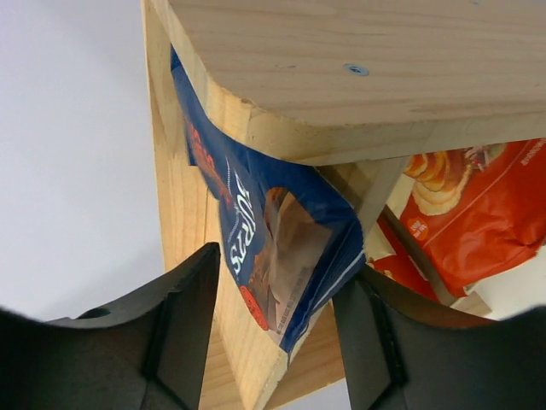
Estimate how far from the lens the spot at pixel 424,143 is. 0.117 m
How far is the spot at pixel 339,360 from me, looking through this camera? 0.439 m
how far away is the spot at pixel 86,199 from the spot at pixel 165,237 0.224 m
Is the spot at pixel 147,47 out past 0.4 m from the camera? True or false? false
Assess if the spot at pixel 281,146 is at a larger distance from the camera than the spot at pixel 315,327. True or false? false
